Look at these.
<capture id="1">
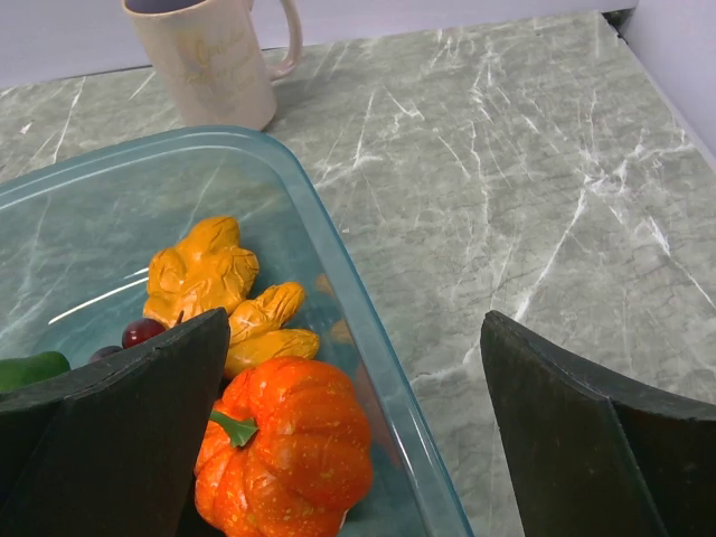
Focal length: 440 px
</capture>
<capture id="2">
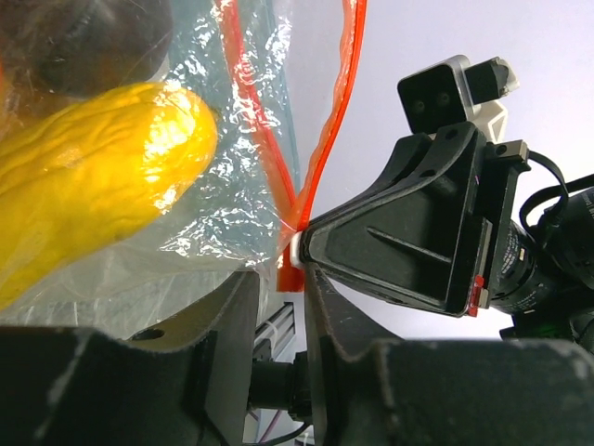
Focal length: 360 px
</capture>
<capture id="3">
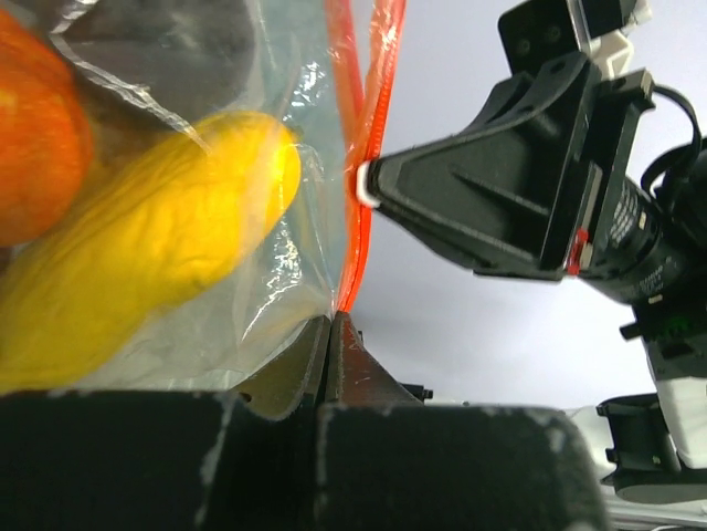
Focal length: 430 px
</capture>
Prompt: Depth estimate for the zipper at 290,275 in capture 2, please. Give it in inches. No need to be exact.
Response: 6

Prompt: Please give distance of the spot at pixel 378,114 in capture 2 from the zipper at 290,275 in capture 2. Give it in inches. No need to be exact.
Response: 26

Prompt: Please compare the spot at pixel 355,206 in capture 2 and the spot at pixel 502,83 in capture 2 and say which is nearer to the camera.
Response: spot at pixel 355,206 in capture 2

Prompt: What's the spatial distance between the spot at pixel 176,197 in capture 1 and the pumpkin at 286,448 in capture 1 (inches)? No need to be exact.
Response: 8

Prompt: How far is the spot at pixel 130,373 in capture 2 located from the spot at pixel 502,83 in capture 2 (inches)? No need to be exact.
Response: 10

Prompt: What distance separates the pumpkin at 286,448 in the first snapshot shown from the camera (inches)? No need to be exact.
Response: 7

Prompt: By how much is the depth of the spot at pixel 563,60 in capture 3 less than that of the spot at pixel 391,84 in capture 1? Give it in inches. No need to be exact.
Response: 9

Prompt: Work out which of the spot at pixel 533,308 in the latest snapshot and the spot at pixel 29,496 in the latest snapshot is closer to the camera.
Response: spot at pixel 29,496 in the latest snapshot

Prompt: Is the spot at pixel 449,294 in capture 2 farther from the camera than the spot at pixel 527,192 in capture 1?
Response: no

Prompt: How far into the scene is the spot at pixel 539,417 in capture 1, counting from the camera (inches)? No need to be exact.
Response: 4

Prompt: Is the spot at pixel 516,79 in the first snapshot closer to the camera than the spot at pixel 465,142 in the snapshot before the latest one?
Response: no

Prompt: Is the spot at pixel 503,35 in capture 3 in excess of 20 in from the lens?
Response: no

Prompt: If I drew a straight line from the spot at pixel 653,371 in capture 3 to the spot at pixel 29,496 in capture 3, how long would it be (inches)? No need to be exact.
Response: 13

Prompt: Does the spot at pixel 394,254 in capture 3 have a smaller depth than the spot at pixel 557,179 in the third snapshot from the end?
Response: no

